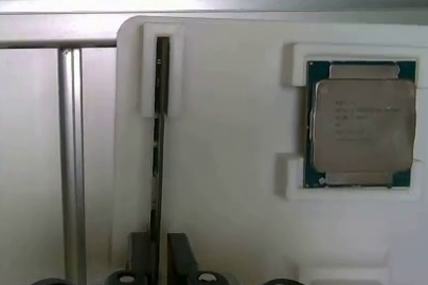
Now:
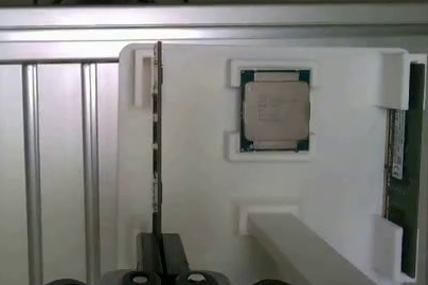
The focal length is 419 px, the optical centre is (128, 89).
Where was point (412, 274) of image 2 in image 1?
out of view
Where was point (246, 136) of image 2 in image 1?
[314, 163]
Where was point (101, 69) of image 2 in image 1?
[88, 57]
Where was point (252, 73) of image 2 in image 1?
[326, 66]
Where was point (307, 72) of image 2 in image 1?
[412, 65]
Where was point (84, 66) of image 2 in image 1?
[63, 52]
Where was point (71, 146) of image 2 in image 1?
[43, 174]
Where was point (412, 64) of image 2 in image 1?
out of view
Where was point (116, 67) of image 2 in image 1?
[111, 53]
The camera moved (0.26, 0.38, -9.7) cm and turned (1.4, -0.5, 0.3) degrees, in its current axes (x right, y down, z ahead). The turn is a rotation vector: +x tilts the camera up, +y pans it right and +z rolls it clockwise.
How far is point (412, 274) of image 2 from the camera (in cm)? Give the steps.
Same point in image 1: out of view, so can't triangulate
Estimated depth: about 25.4 cm
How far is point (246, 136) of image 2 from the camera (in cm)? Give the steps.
Same point in image 1: (314, 163)
Lens distortion: small
Corrected for the turn = (314, 163) rotated by (-1.4, 0.5, -0.3) degrees = (320, 173)
Parallax in x = 320 - 246 = 74 px
Pixels from centre = 320 - 128 = 192 px
Depth = (focal length * move right - pixels from centre * move ahead) / parallax = (419 * 0.26 - 192 * (-9.7)) / 74 = (108.94 - (-1862.4)) / 74 = 1971.34 / 74 = 26.6 cm
